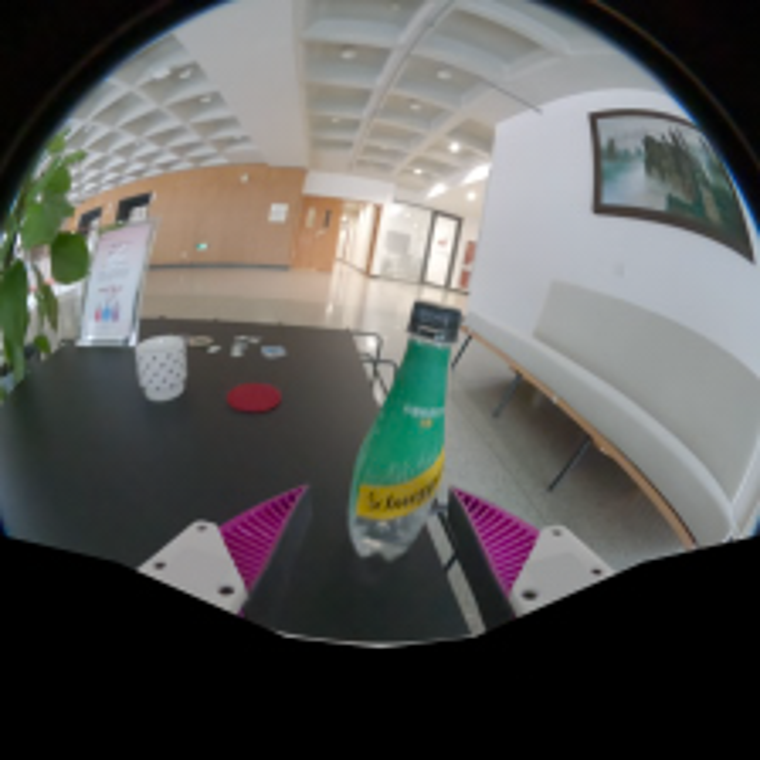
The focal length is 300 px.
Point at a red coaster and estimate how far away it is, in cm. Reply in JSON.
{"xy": [252, 398], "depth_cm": 44.3}
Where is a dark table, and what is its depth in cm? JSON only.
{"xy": [137, 459], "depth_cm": 25.2}
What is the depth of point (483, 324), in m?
1.678
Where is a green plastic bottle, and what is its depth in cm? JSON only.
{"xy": [408, 435], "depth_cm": 18.3}
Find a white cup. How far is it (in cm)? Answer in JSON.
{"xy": [161, 368], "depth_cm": 35.0}
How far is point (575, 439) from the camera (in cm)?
132.2
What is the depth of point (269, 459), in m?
0.329
